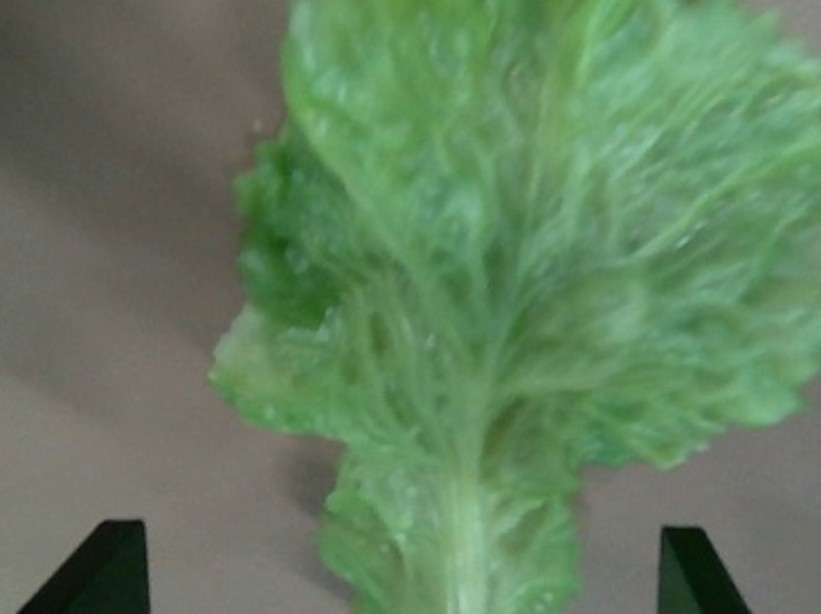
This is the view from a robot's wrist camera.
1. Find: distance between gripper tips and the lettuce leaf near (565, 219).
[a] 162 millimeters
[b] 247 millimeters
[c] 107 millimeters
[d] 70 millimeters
d
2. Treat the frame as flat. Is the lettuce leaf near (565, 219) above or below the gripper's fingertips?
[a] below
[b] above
b
